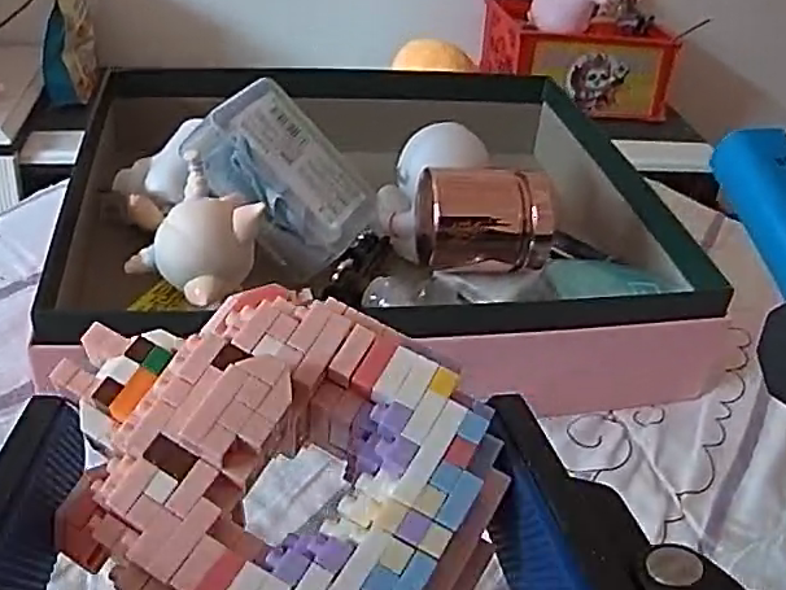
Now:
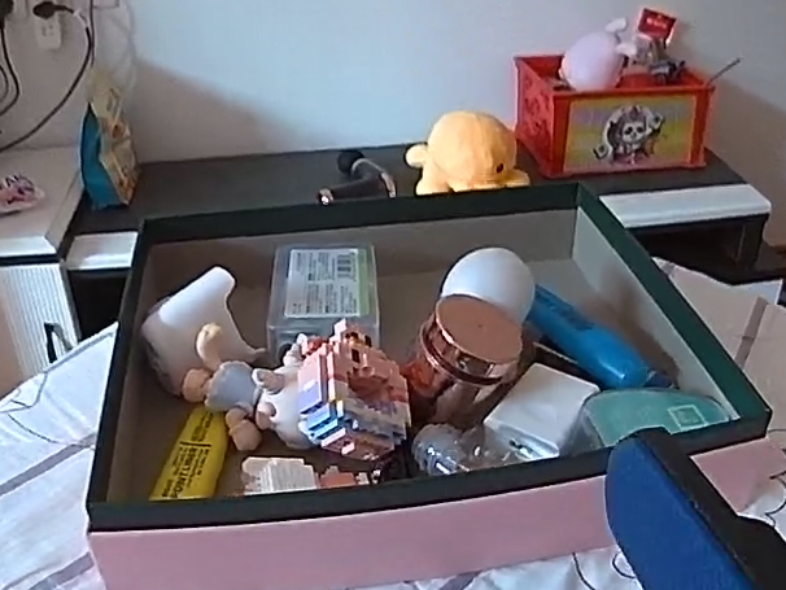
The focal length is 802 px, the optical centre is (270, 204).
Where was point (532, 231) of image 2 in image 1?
[495, 119]
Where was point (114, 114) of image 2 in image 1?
[80, 14]
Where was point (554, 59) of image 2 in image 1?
[524, 0]
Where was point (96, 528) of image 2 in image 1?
[39, 341]
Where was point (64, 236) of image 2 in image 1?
[20, 130]
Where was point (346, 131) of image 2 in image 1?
[312, 53]
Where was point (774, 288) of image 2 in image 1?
hidden
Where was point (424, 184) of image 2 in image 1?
hidden
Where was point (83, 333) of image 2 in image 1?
hidden
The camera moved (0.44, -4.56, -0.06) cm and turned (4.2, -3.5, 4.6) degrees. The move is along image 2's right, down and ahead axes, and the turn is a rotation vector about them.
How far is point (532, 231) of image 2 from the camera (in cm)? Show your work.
In image 1: (495, 119)
Lens distortion: too large to triangulate
Depth by eye ≈ 48.5 cm
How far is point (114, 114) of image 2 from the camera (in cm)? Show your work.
In image 1: (80, 14)
Lens distortion: too large to triangulate
Depth by eye ≈ 133.0 cm
